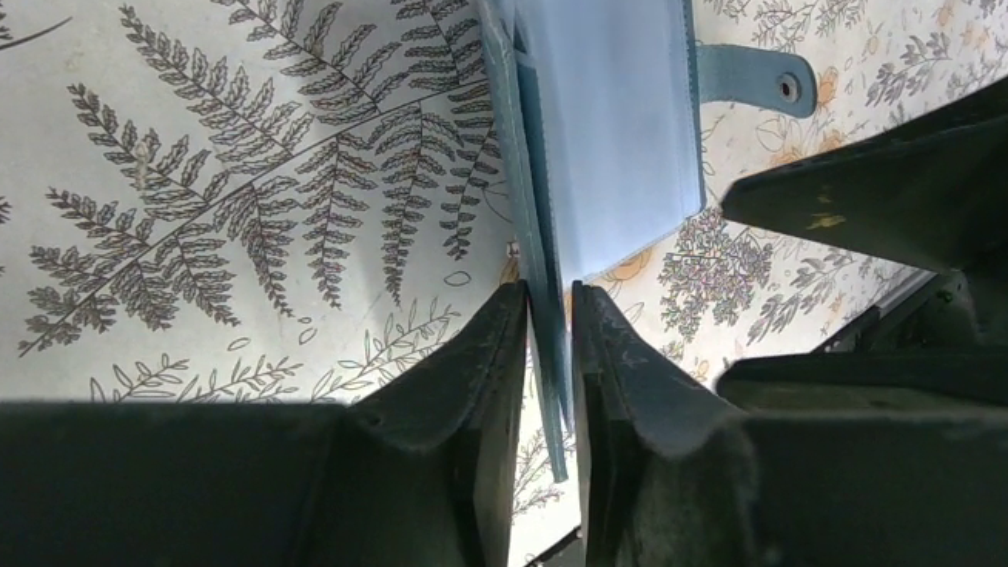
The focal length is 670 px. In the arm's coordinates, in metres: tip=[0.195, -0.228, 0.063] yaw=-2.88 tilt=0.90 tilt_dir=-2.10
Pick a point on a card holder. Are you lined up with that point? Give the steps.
Card holder: at (600, 71)
Spot straight below the gripper: (425, 242)
Error right in the picture: about 0.060 m
Error up in the picture: about 0.045 m
Picture right, in the arm's axes = (cos(yaw), sin(yaw)) = (cos(-2.88), sin(-2.88)) = (-0.966, -0.259)
Picture up, in the arm's axes = (-sin(yaw), cos(yaw)) = (0.259, -0.966)
Move = error right * picture right + error up * picture up = 0.060 * (-0.966, -0.259) + 0.045 * (0.259, -0.966) = (-0.046, -0.059) m
New position = tip + move = (0.195, -0.228) + (-0.046, -0.059) = (0.149, -0.287) m
Length of the move = sqrt((-0.046)^2 + (-0.059)^2) = 0.075 m
Lined up (within 0.02 m)? 0.075 >= 0.02, so no
